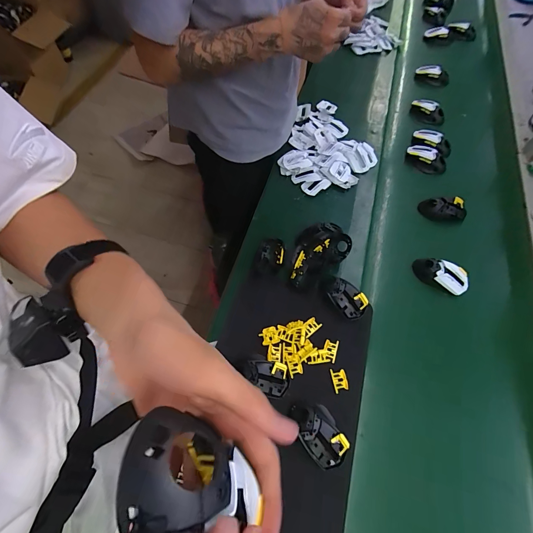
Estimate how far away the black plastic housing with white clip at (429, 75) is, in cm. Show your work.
Edge pixels: (414, 74), (449, 76)
Actual span ≈ 13.1 cm
Span in pixels = √((449 − 414)² + (76 − 74)²) = 35 px
Focal length ≈ 300 px
Depth = focal length × actual span / span in pixels = 300 × 13.1 / 35 = 112.3 cm
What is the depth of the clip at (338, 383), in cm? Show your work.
Edge pixels: (332, 369), (338, 394)
Actual span ≈ 5.0 cm
Span in pixels = √((338 − 332)² + (394 − 369)²) = 26 px
Depth = focal length × actual span / span in pixels = 300 × 5.0 / 26 = 57.7 cm
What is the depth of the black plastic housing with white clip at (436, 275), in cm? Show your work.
Edge pixels: (412, 262), (469, 286)
Actual span ≈ 14.6 cm
Span in pixels = √((469 − 412)² + (286 − 262)²) = 62 px
Depth = focal length × actual span / span in pixels = 300 × 14.6 / 62 = 70.6 cm
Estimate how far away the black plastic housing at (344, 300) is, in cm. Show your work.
Edge pixels: (326, 282), (364, 312)
Actual span ≈ 10.5 cm
Span in pixels = √((364 − 326)² + (312 − 282)²) = 48 px
Depth = focal length × actual span / span in pixels = 300 × 10.5 / 48 = 65.6 cm
